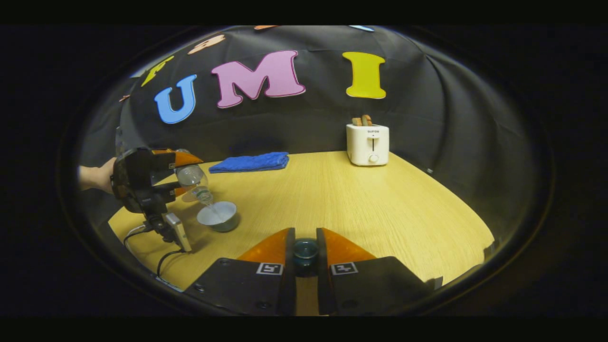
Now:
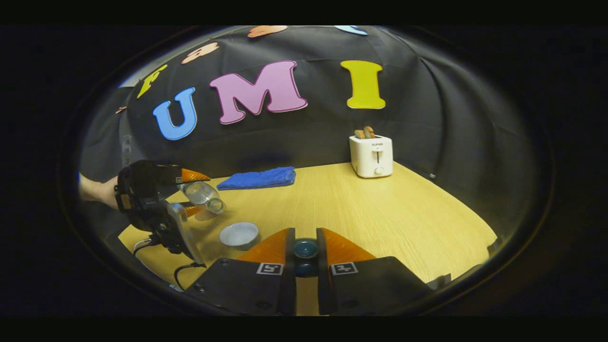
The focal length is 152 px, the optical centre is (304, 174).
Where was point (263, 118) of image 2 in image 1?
[260, 103]
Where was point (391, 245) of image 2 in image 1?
[378, 237]
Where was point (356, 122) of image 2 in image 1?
[355, 110]
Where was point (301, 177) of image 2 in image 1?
[294, 162]
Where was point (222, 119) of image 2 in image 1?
[219, 104]
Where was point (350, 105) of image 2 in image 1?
[349, 93]
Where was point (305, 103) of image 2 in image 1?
[303, 89]
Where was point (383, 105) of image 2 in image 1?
[383, 96]
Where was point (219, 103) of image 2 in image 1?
[218, 89]
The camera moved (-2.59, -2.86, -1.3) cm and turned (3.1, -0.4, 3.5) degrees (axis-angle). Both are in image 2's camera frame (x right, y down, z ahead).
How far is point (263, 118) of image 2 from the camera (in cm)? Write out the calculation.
Same point in image 1: (260, 103)
Lens distortion: too large to triangulate
Depth: about 56.5 cm
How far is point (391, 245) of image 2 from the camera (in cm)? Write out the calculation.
Same point in image 1: (378, 237)
Lens distortion: too large to triangulate
Depth: about 21.3 cm
